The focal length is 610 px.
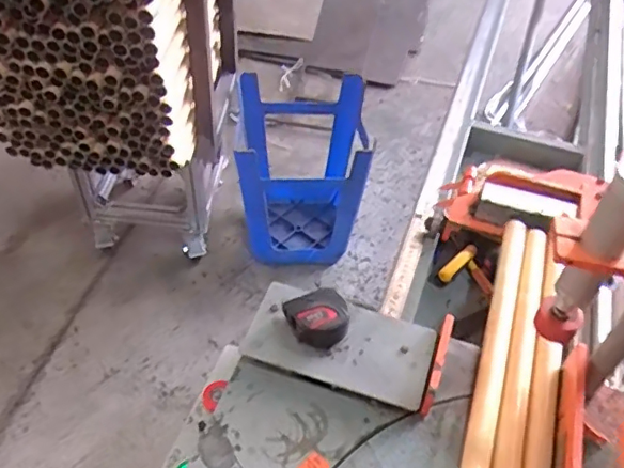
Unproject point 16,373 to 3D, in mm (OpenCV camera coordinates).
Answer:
(-675, 319, 1383)

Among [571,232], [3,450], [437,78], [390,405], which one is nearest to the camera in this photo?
[571,232]

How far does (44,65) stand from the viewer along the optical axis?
1.045 m

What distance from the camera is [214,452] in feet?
2.017

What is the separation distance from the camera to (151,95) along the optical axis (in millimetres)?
1078

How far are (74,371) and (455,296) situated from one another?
0.937 meters

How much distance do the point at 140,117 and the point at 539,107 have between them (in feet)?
4.948

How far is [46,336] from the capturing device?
1.429m

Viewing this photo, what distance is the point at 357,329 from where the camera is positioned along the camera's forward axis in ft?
2.225

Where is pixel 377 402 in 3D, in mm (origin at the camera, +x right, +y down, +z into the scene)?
(70, 180, 646)

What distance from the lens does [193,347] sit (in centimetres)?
145.8

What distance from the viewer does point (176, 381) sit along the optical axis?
1.413 meters

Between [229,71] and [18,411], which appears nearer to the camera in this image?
[18,411]

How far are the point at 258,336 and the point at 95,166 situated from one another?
0.727 m

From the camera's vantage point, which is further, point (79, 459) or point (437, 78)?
point (437, 78)

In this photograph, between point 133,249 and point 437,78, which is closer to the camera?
point 133,249

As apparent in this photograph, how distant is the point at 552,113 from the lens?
2106 mm

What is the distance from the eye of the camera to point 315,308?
0.659 m

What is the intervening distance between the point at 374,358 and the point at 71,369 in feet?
3.221

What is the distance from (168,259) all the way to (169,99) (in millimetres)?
555

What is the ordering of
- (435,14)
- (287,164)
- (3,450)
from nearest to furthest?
(3,450), (287,164), (435,14)

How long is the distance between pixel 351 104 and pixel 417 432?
1059 millimetres

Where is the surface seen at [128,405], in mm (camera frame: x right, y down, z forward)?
(-405, 379, 1336)
